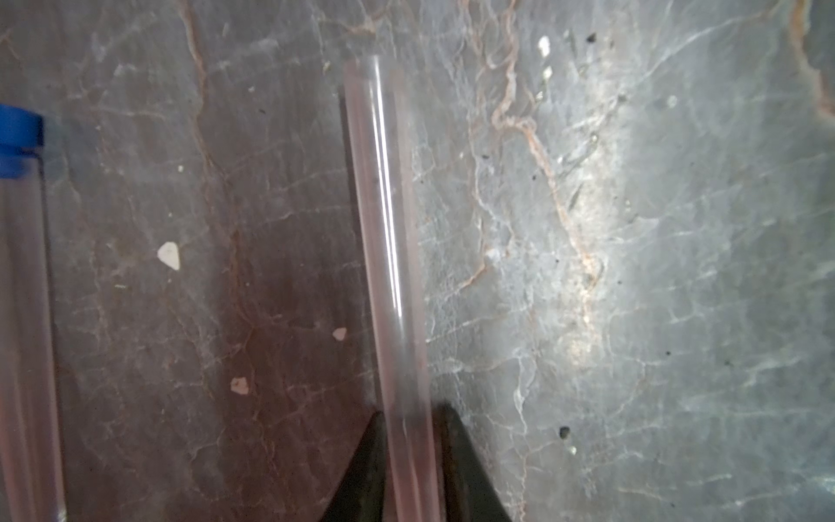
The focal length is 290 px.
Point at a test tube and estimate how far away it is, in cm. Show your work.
Position in the image: (378, 162)
Opposite edges: (369, 292), (421, 287)
Size in pixels = sqrt((421 - 369)^2 + (292 - 287)^2) = 52 px
Real size ≈ 1.6 cm
Depth = focal length * real size / size in pixels = 290 * 1.6 / 52 = 8.9 cm
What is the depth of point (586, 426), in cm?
9.1
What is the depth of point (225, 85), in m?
0.087
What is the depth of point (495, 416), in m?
0.094
